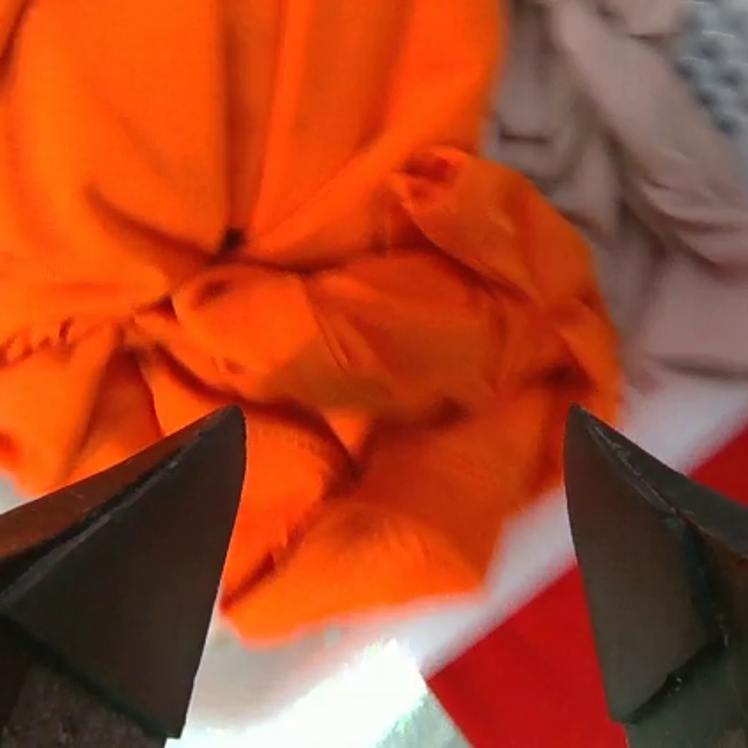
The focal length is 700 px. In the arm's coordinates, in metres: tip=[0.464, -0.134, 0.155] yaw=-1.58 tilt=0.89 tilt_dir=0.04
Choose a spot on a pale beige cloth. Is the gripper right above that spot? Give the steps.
Pale beige cloth: at (642, 185)
Going straight down, the gripper lands at: (407, 420)
Offset right in the image ≈ 0.064 m
Offset up in the image ≈ 0.066 m
Image right, in the arm's axes = (cos(yaw), sin(yaw)) = (cos(-1.58), sin(-1.58)) = (-0.009, -1.000)
Image up, in the arm's axes = (-sin(yaw), cos(yaw)) = (1.000, -0.009)
Move = offset right × image right + offset up × image up = 0.064 × (-0.009, -1.000) + 0.066 × (1.000, -0.009) = (0.065, -0.065) m
Target = tip + move = (0.464, -0.134) + (0.065, -0.065) = (0.529, -0.199) m
Distance to move = √(0.065² + (-0.065)²) = 0.092 m
Lined up (within 0.02 m)? 0.092 ≥ 0.02, so no
